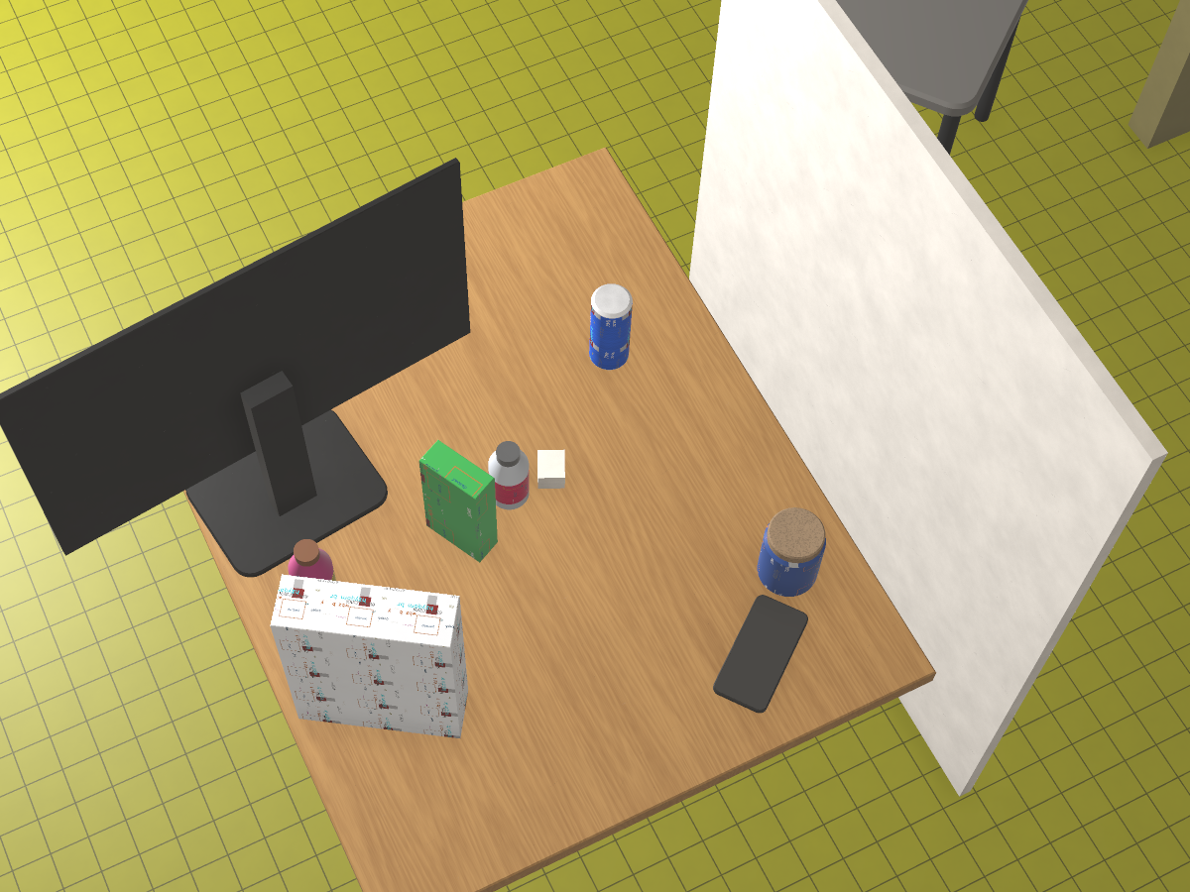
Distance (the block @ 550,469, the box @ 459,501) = 0.2 m.
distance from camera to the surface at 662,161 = 3.6 m.
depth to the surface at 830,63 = 2.4 m.
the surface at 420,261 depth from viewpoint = 2.2 m.
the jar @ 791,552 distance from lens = 2.3 m.
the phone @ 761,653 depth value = 2.3 m.
